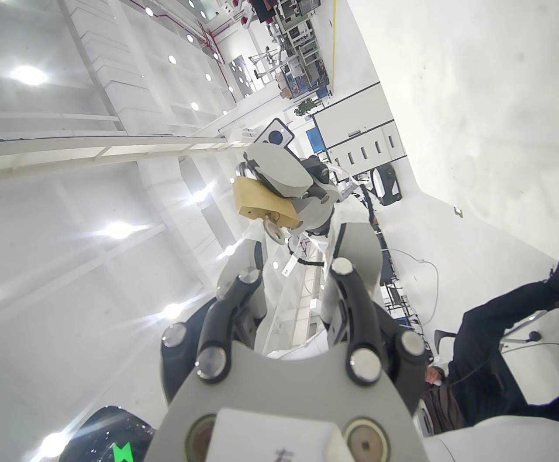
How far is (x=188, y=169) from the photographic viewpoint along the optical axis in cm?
535.5

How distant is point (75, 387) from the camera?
208.0 centimetres

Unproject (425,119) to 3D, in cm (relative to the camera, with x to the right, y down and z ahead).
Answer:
(27.5, -18.5, 38.7)

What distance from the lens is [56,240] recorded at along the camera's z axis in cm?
249.4

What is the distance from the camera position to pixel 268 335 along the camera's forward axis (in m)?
5.376

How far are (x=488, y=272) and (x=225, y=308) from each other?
2238 millimetres

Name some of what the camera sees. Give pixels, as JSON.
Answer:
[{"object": "brass lock", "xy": [257, 200]}, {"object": "key", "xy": [274, 226]}]

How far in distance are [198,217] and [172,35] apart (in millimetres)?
5862

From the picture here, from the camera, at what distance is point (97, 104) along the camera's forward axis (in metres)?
3.724

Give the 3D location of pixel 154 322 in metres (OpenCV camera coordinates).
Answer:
(-2.068, 1.725, 3.327)

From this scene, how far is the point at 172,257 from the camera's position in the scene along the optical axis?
4212mm

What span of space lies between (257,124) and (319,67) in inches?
92.49

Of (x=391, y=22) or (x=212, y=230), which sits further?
(x=212, y=230)

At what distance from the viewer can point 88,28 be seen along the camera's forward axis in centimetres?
366.8

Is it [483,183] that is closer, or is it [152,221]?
[483,183]

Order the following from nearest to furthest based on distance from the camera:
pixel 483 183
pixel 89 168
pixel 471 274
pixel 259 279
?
1. pixel 259 279
2. pixel 483 183
3. pixel 471 274
4. pixel 89 168

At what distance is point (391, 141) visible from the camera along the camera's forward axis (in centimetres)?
203.5

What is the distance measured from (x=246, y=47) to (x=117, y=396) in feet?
30.746
